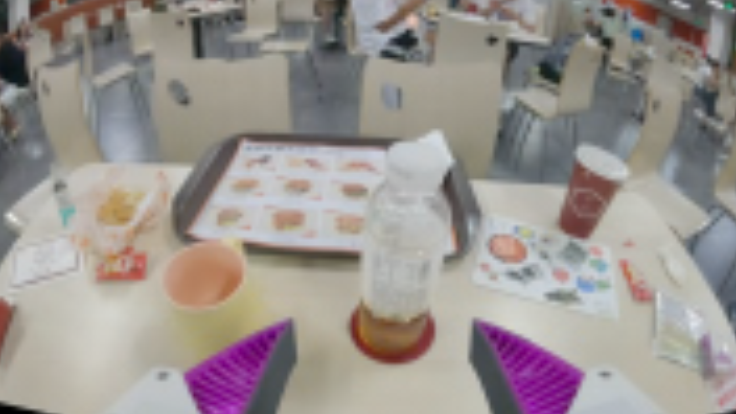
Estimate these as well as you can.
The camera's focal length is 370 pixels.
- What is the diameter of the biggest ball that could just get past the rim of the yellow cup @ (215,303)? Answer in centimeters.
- 7.9 cm
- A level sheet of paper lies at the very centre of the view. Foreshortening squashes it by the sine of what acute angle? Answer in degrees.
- 38°
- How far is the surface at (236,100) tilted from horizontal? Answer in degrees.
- 75°
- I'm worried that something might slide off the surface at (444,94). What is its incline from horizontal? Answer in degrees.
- 75°
